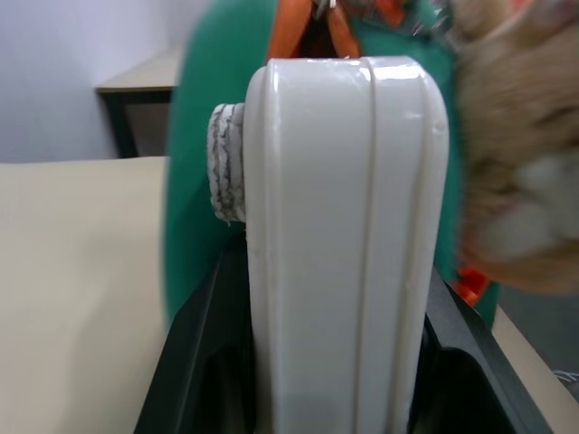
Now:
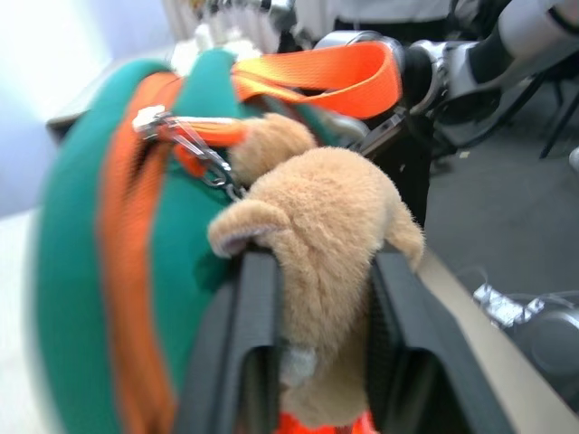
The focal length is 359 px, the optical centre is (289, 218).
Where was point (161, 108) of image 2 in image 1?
out of view
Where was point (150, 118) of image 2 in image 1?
out of view
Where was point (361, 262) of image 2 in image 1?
out of view
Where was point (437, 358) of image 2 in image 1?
on the gripper
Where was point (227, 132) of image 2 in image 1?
out of view
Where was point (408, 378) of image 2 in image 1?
on the gripper
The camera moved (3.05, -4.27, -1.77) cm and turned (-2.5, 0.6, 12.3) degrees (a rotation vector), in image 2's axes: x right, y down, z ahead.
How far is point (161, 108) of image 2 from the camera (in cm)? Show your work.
In image 1: out of view, so can't triangulate
Depth by eye ≈ 10.8 cm
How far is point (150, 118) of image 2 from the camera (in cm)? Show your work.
In image 1: out of view, so can't triangulate
Depth by eye ≈ 10.2 cm
